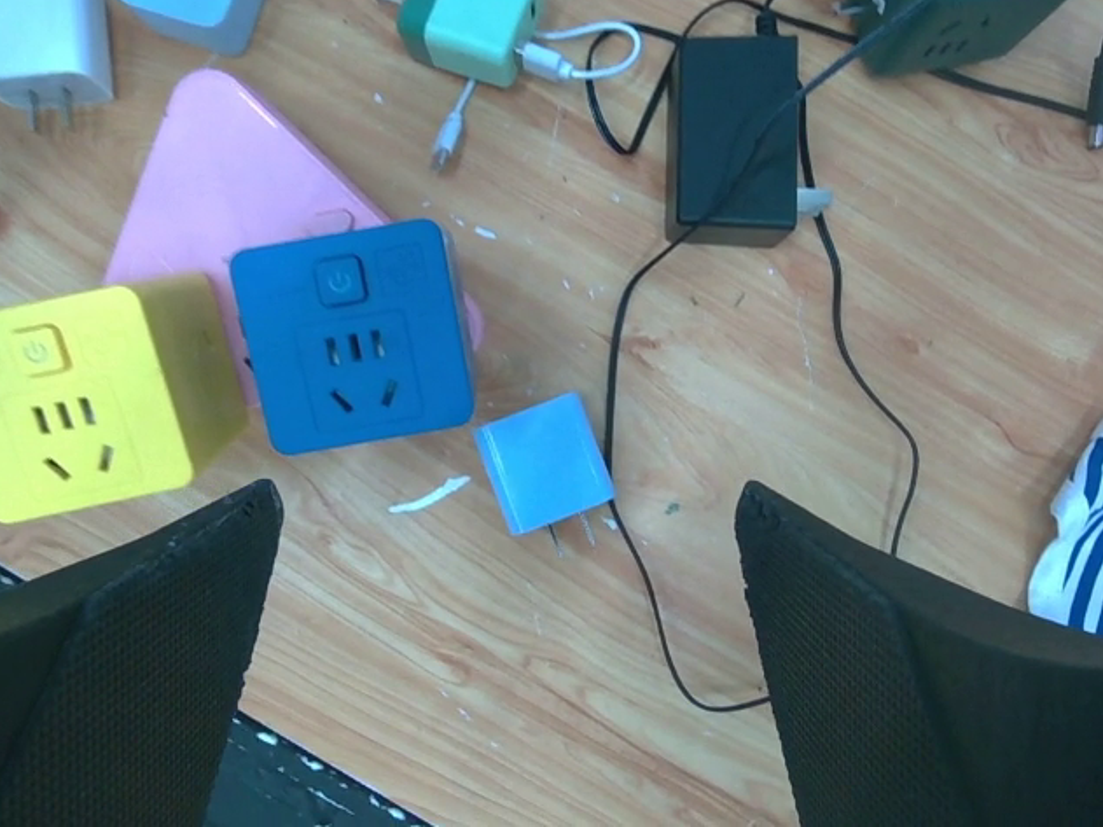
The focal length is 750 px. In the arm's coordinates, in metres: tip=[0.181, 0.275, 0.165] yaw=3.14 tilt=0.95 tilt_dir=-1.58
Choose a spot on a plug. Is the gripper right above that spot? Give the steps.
Plug: at (41, 44)
Going straight down, the gripper lands at: (520, 484)
Offset right in the image ~ -0.176 m
Offset up in the image ~ 0.161 m
Image right, in the arm's axes = (cos(yaw), sin(yaw)) = (cos(3.14), sin(3.14)) = (-1.000, 0.002)
Image up, in the arm's axes = (-sin(yaw), cos(yaw)) = (-0.002, -1.000)
Move = offset right * image right + offset up * image up = -0.176 * (-1.000, 0.002) + 0.161 * (-0.002, -1.000) = (0.176, -0.161) m
Goal = tip + move = (0.181, 0.275) + (0.176, -0.161) = (0.357, 0.114) m
Length of the move = sqrt(0.176**2 + (-0.161)**2) = 0.239 m
Lined up (within 0.02 m)? 0.239 >= 0.02, so no
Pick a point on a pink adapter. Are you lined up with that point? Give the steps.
Pink adapter: at (242, 189)
Going straight down, the gripper lands at: (520, 484)
Offset right in the image ~ -0.095 m
Offset up in the image ~ 0.101 m
Image right, in the arm's axes = (cos(yaw), sin(yaw)) = (cos(3.14), sin(3.14)) = (-1.000, 0.002)
Image up, in the arm's axes = (-sin(yaw), cos(yaw)) = (-0.002, -1.000)
Move = offset right * image right + offset up * image up = -0.095 * (-1.000, 0.002) + 0.101 * (-0.002, -1.000) = (0.095, -0.101) m
Goal = tip + move = (0.181, 0.275) + (0.095, -0.101) = (0.276, 0.174) m
Length of the move = sqrt(0.095**2 + (-0.101)**2) = 0.139 m
Lined up (within 0.02 m)? 0.139 >= 0.02, so no
